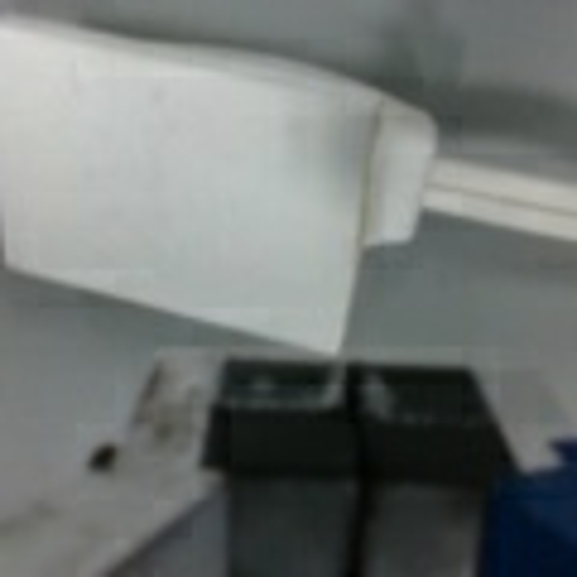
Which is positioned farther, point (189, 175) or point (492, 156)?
point (492, 156)

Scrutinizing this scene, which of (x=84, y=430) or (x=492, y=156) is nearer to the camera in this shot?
(x=492, y=156)

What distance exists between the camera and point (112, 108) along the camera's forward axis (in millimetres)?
75

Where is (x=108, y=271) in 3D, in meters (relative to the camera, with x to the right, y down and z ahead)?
(-0.024, -0.005, 0.085)

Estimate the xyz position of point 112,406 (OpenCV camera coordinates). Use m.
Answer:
(-0.036, 0.017, 0.131)

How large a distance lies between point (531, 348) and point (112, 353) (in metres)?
0.070

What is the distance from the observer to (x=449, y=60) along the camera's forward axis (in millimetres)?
97

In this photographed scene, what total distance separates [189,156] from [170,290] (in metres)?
0.017

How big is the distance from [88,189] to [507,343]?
2.83 inches

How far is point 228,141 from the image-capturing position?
0.077 meters

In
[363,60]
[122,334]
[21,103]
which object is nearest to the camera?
[21,103]

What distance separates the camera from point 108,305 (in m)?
0.120

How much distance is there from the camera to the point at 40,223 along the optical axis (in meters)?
0.081

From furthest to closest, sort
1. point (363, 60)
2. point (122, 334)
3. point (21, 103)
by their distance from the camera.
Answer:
point (122, 334)
point (363, 60)
point (21, 103)

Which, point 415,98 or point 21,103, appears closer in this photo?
point 21,103

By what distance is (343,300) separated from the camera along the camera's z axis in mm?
85

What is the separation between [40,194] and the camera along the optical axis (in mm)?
80

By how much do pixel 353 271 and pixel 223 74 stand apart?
0.026 meters

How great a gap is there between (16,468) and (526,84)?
11.1 cm

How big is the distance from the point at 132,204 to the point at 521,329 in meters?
0.068

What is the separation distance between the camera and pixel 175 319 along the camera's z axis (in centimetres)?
12.1

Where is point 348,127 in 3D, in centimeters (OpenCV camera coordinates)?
(0.4, -1.9, 7.6)

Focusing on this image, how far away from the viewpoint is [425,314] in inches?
4.65
